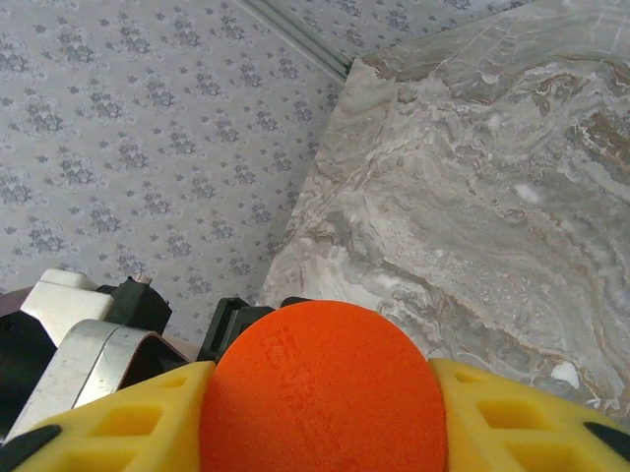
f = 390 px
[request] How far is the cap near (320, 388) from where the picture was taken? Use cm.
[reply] 7 cm
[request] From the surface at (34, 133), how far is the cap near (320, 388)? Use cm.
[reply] 67 cm
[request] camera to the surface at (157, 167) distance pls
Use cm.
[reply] 67 cm
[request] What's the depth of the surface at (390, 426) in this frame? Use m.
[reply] 0.07 m
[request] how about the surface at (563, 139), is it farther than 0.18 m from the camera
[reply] yes
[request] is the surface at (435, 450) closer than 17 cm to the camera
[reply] yes
